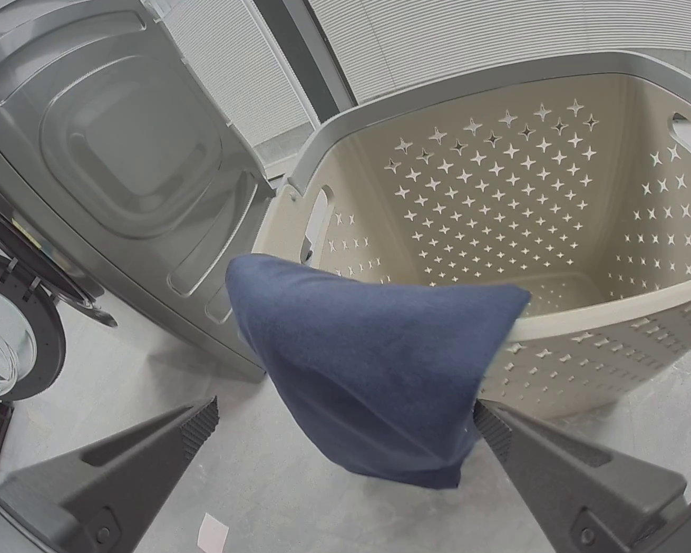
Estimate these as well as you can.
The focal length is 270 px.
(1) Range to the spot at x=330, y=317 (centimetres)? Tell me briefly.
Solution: Close to 10.8 centimetres.
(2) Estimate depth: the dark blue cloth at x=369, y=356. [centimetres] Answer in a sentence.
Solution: I'd say 9.9 centimetres.
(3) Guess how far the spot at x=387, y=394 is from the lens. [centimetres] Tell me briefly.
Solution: Depth: 9.7 centimetres.
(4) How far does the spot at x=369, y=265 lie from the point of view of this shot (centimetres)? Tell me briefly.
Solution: Estimated at 34.6 centimetres.
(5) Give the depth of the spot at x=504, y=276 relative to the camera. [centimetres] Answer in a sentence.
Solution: It's roughly 44.1 centimetres from the lens.
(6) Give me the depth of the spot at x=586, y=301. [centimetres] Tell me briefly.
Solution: About 34.8 centimetres.
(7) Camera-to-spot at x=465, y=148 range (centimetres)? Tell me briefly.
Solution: About 28.1 centimetres from the camera.
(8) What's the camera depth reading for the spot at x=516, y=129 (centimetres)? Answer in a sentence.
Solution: It's roughly 25.0 centimetres from the lens.
